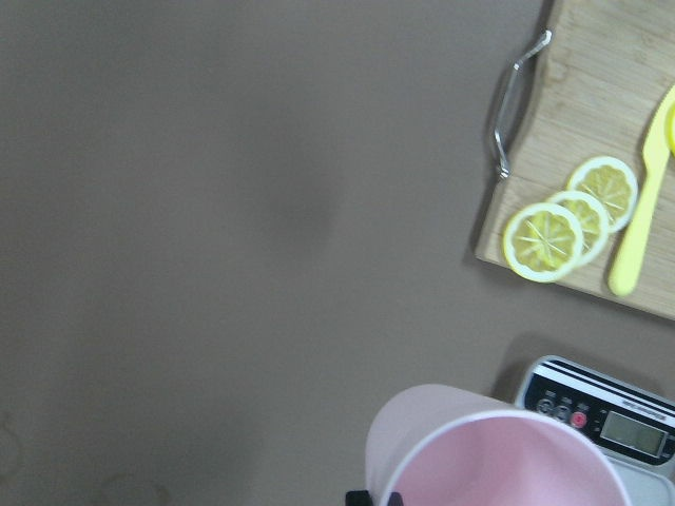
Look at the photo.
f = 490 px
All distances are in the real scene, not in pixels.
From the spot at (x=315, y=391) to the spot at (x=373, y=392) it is 4.3 cm.
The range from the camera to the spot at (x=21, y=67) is 31.6 cm.
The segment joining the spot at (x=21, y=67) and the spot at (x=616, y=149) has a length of 41.7 cm.
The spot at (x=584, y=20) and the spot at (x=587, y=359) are 25.7 cm apart.
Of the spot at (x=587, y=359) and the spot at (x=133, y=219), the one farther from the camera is the spot at (x=587, y=359).
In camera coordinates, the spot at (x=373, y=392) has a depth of 36.2 cm.
